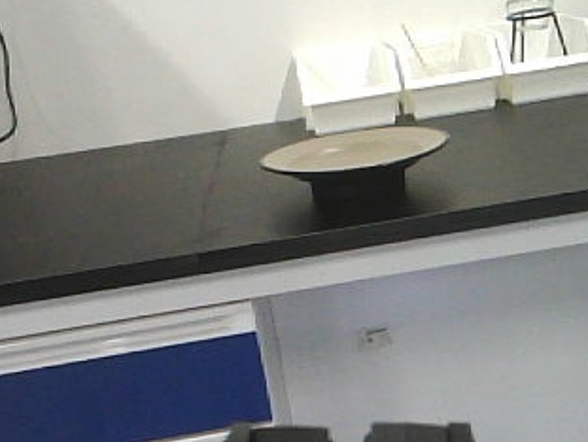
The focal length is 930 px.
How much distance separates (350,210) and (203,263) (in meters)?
0.17

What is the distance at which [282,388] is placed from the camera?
129.4 centimetres

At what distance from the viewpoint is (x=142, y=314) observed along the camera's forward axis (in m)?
0.98

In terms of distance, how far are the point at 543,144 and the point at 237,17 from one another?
666 millimetres

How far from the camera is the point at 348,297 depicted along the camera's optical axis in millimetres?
1376

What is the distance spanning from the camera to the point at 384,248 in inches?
37.96

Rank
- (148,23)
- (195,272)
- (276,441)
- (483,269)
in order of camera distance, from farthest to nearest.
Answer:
(148,23) → (483,269) → (195,272) → (276,441)

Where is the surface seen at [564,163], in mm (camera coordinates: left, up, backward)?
(-310, 66, -1061)

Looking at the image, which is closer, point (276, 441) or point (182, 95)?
point (276, 441)

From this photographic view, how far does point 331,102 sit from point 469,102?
22.0cm

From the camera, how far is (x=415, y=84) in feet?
4.73

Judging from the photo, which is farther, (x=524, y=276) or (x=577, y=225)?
(x=524, y=276)

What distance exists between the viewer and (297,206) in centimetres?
106.7

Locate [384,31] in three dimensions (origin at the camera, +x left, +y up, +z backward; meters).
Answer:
(-0.159, 0.332, -1.643)

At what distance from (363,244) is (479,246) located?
123 mm

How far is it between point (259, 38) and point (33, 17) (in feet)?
1.25

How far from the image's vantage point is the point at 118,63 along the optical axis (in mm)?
1646

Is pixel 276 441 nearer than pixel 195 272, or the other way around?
pixel 276 441

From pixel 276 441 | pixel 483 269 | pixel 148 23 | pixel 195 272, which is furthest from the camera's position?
pixel 148 23

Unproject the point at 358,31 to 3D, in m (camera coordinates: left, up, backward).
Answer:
(-0.113, 0.331, -1.642)

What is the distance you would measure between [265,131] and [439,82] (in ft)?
1.04

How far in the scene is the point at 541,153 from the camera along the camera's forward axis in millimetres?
1118

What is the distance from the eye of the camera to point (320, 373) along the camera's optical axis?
140.5cm
